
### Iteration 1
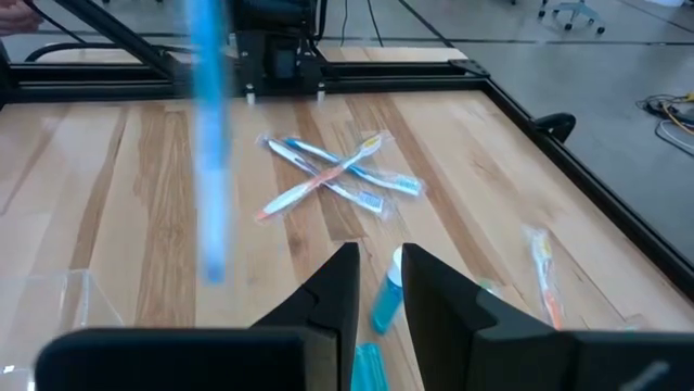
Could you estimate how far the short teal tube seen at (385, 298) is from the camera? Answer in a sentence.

Looking through the camera, the short teal tube seen at (385, 298) is about 27.5 centimeters away.

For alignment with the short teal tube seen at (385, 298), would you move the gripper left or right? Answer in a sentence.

To grasp the short teal tube seen at (385, 298), the jaws have to slide right.


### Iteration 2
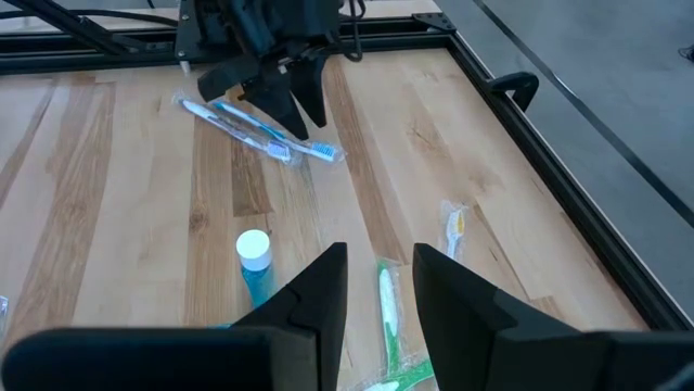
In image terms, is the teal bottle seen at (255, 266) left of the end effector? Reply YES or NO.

YES

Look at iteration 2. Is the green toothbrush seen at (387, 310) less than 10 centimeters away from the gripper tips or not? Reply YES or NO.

NO


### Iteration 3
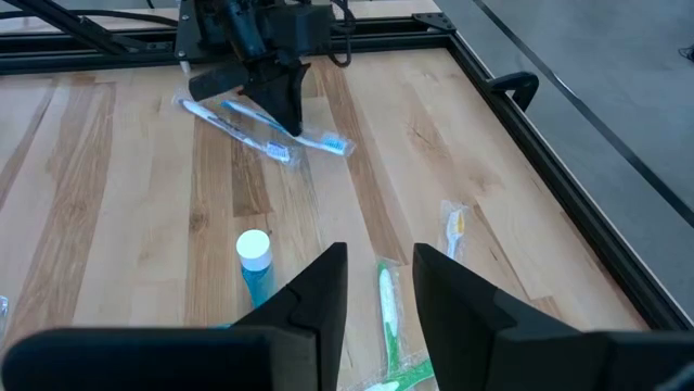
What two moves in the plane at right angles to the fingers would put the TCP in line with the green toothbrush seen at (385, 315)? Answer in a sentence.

In the plane normal to the approach direction, the tool must move to align with the green toothbrush seen at (385, 315) by 2.2 centimeters to the right and 14.5 centimeters down.

